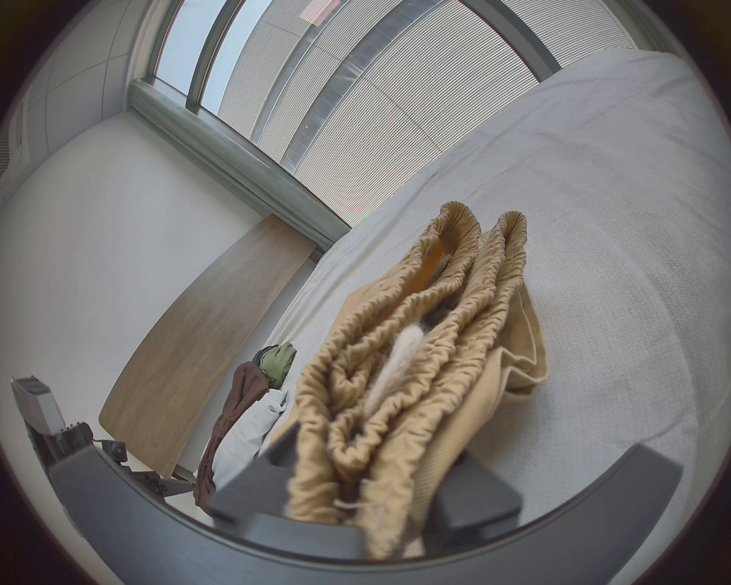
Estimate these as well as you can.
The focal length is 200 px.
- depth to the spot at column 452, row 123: 68.0 cm
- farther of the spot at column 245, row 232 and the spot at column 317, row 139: The spot at column 245, row 232
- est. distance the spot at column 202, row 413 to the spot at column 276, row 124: 152.3 cm
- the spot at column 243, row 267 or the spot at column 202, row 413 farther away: The spot at column 243, row 267
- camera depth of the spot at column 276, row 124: 88.3 cm
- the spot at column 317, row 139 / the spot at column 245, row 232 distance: 71.0 cm
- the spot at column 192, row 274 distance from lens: 82.2 cm
